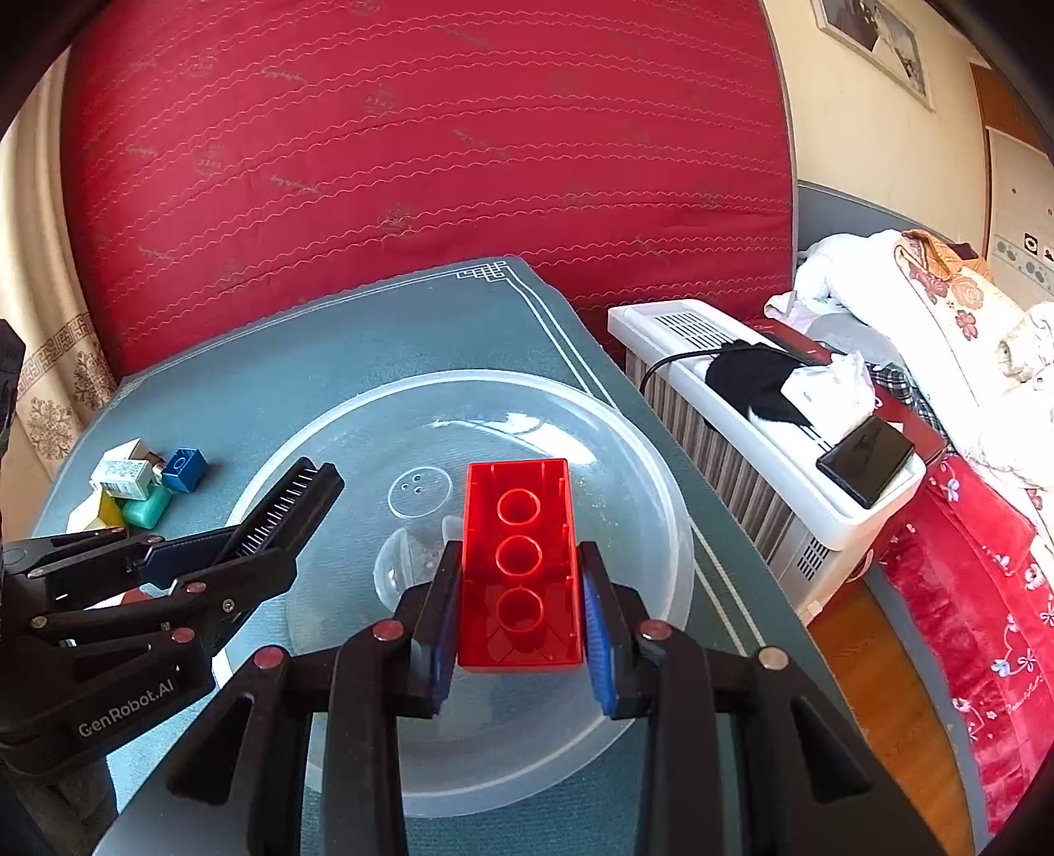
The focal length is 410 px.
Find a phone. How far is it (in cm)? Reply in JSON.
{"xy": [865, 447], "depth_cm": 31.7}
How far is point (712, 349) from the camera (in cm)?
50.8
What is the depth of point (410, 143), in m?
0.50
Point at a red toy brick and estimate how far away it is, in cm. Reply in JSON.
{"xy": [521, 604], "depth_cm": 10.4}
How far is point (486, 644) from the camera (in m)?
0.10
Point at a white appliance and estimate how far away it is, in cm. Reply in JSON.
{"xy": [799, 504], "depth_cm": 32.6}
